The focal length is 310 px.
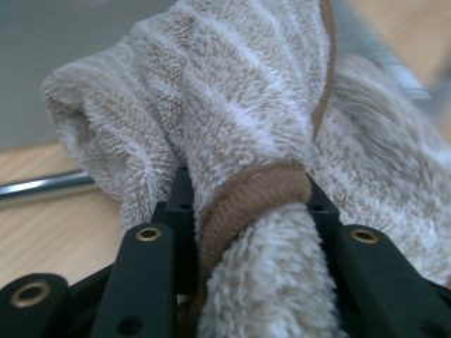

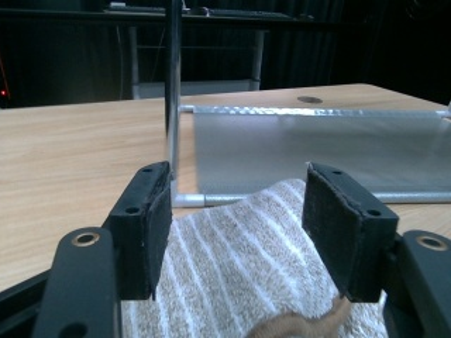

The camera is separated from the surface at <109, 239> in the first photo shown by 0.12 m.
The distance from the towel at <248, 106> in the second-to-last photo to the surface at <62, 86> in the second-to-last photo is 0.07 m.
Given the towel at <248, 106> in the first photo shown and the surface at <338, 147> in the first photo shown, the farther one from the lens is the surface at <338, 147> in the first photo shown.
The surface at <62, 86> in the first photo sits 0.11 m from the camera.
